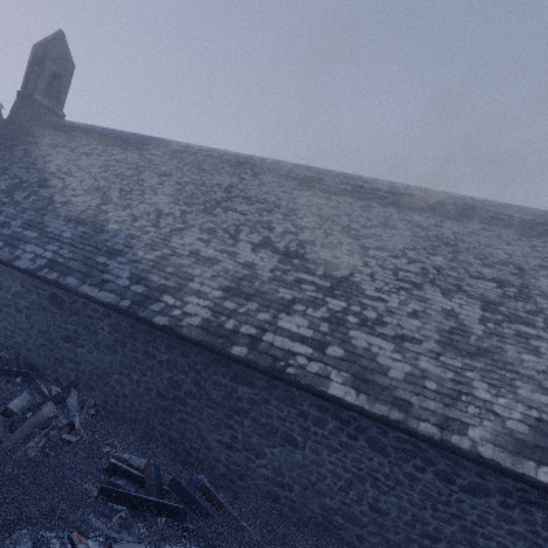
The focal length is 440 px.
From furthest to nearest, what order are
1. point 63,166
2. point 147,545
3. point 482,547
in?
point 63,166
point 482,547
point 147,545

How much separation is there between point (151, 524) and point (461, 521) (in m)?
5.08

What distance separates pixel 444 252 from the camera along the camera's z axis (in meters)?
12.2

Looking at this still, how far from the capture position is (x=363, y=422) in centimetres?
796

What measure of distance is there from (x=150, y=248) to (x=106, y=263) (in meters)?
1.26

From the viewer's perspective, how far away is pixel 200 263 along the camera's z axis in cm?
1145

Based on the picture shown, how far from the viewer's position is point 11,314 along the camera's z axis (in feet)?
37.5

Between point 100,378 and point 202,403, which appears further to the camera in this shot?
point 100,378

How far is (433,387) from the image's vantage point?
8277mm

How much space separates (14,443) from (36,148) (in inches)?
587

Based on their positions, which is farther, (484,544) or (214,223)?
(214,223)

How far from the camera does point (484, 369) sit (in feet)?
28.6

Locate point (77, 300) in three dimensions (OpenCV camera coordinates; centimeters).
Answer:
(-503, 69, 1072)

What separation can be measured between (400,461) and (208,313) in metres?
4.97

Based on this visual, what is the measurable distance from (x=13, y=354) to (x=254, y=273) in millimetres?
6715

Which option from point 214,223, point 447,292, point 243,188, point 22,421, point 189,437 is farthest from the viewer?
point 243,188

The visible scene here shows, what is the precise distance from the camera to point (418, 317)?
9969mm

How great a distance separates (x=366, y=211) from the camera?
1409 centimetres

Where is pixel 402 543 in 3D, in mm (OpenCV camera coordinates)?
(2223, 4698, 7358)

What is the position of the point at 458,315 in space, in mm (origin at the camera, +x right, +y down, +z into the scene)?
(4003, 979, 10071)

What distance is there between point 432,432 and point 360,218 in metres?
7.59

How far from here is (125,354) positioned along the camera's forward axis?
9948mm

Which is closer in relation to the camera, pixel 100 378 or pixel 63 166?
pixel 100 378
